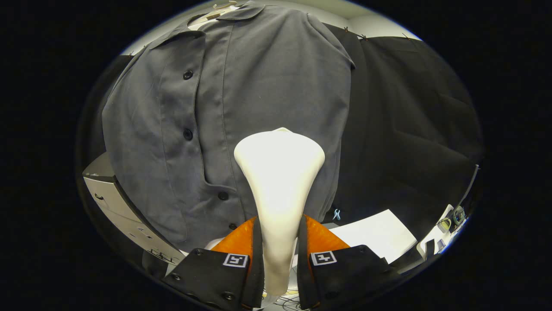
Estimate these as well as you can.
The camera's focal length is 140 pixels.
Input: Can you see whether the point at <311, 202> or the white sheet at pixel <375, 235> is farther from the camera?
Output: It would be the white sheet at pixel <375, 235>.
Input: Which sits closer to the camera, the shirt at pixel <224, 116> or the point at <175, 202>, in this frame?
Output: The shirt at pixel <224, 116> is closer to the camera.
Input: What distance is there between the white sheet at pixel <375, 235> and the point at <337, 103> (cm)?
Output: That's roughly 77.8 centimeters.
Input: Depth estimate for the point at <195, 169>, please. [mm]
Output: I'd say 178 millimeters.
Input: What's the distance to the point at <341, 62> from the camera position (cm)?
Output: It's 12.9 centimeters away.
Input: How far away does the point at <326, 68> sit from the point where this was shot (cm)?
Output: The camera is 13.8 centimeters from the point at <326, 68>.
